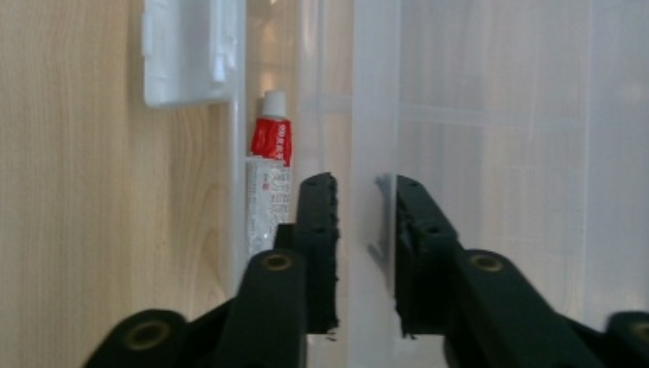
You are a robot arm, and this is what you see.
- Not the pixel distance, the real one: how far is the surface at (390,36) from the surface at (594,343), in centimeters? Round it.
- 8 cm
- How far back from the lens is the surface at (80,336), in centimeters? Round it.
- 20 cm
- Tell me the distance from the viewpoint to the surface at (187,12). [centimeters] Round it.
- 16 cm
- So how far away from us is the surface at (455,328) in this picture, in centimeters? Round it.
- 7 cm
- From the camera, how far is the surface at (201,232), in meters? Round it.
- 0.23 m
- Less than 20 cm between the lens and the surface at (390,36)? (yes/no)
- yes
